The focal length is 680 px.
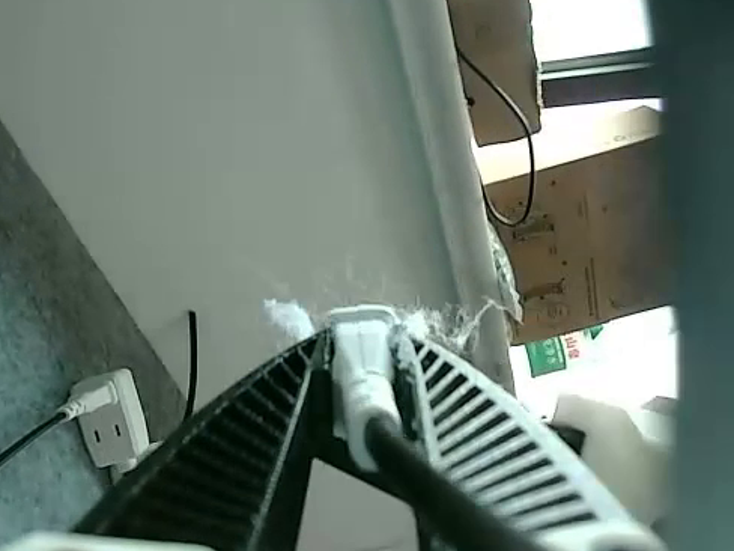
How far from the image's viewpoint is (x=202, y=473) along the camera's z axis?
92 mm

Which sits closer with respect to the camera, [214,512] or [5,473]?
[214,512]

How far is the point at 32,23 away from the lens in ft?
1.192

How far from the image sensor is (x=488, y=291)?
0.492 meters

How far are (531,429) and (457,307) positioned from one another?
0.422m

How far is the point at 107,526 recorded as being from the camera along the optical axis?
0.080 metres

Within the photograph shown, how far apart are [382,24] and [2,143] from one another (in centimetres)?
23.3

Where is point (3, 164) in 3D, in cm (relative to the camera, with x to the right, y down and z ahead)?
(-21.3, -6.5, 40.1)

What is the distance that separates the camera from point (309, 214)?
18.85 inches

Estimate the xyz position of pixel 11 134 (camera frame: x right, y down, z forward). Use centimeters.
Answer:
(-20.8, -8.2, 39.9)

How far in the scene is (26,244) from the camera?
0.403m

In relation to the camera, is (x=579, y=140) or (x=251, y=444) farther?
(x=579, y=140)

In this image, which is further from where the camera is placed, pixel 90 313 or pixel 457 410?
pixel 90 313

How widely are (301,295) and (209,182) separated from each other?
0.396 ft

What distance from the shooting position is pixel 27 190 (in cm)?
42.1

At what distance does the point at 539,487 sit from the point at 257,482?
37 millimetres

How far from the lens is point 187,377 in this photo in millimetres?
554

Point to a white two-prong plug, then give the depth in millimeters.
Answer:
(367,372), 119 millimeters
